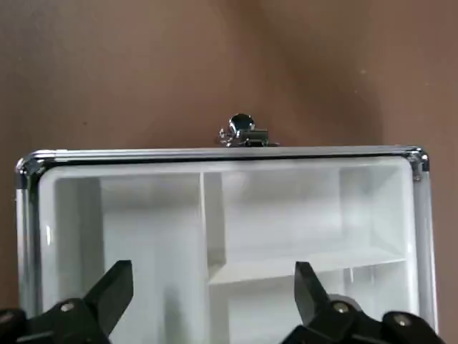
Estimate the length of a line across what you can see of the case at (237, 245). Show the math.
Actual size ~ 25.3 cm
Opposite edges: (18, 248), (432, 243)
Size in the image = sqrt((432 - 18)**2 + (248 - 243)**2) = 414 px
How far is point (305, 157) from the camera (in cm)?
17.3
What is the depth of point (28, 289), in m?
0.141
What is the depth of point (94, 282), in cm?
18.0
